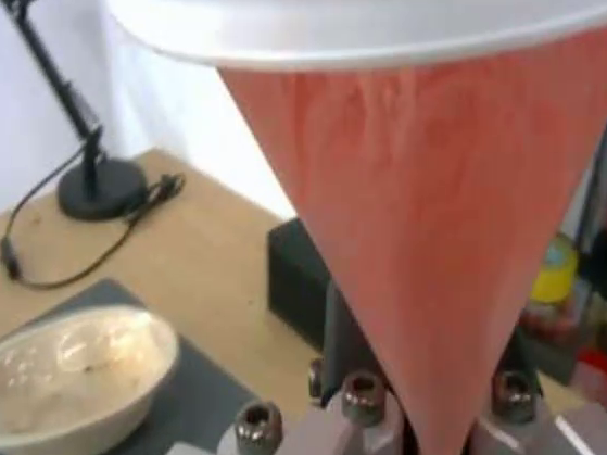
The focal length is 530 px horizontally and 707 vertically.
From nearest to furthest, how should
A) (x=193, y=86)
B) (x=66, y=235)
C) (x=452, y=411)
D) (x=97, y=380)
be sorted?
(x=452, y=411) → (x=97, y=380) → (x=66, y=235) → (x=193, y=86)

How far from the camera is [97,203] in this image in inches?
36.13

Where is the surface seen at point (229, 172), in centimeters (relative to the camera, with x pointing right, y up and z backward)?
(-13.2, 7.6, -100.2)

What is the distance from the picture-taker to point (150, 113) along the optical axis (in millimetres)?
1133

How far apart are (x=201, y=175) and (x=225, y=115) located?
11.3 cm

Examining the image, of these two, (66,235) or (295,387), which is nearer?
(295,387)

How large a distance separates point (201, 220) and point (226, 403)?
0.345 m

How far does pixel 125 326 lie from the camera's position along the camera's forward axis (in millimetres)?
630

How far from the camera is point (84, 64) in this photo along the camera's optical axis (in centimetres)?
114.3

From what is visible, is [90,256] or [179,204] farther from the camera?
[179,204]

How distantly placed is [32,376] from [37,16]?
65.5cm

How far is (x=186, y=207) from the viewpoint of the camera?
0.951 m

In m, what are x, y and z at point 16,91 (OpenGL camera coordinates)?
(-0.577, 0.205, -1.153)

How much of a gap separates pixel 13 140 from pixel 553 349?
111.5cm

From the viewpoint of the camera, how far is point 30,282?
80.0 centimetres

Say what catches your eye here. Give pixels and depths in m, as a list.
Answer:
- bowl [61,400]: 0.603 m

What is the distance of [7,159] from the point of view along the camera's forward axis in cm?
119.9

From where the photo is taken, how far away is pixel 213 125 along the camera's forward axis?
1.005 meters
